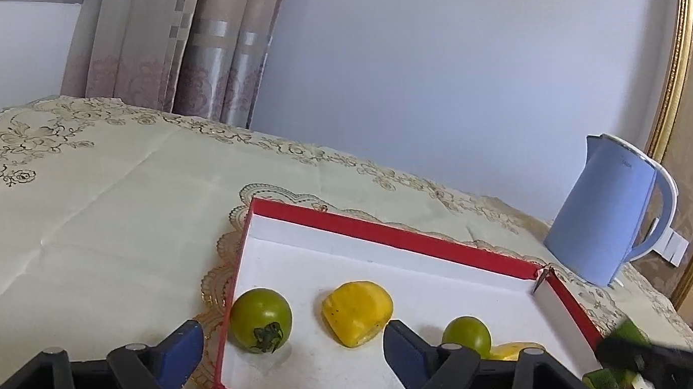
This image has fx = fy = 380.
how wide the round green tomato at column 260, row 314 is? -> Probably around 32 mm.
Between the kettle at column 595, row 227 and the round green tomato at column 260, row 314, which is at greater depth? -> the kettle
